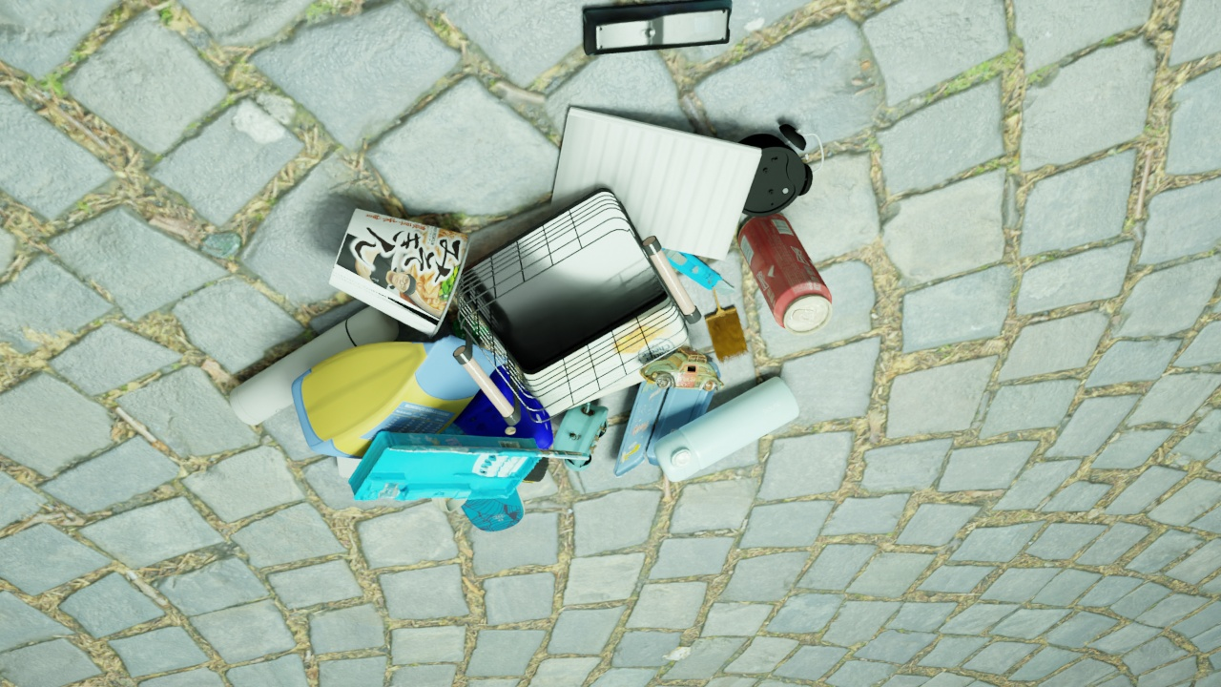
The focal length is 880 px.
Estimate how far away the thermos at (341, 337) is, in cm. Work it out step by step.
Opposite edges: (235, 414), (391, 317)
True size across the view: about 22.1 cm
Size in the image = sqrt((391 - 235)^2 + (414 - 317)^2) = 184 px
Depth = focal length * true size / size in the image = 880 * 22.1 / 184 = 105.7 cm
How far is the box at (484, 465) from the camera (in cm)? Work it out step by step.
Opposite edges: (360, 460), (589, 459)
True size across the view: about 26.8 cm
Size in the image = sqrt((589 - 360)^2 + (460 - 459)^2) = 229 px
Depth = focal length * true size / size in the image = 880 * 26.8 / 229 = 103.0 cm
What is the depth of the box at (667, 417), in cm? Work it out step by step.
Opposite edges: (649, 382), (619, 476)
True size across the view: about 13.8 cm
Size in the image = sqrt((649 - 619)^2 + (476 - 382)^2) = 99 px
Depth = focal length * true size / size in the image = 880 * 13.8 / 99 = 122.7 cm
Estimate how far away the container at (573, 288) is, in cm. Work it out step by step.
Opposite edges: (473, 340), (639, 236)
True size across the view: about 21.5 cm
Size in the image = sqrt((639 - 473)^2 + (340 - 236)^2) = 196 px
Depth = focal length * true size / size in the image = 880 * 21.5 / 196 = 96.5 cm
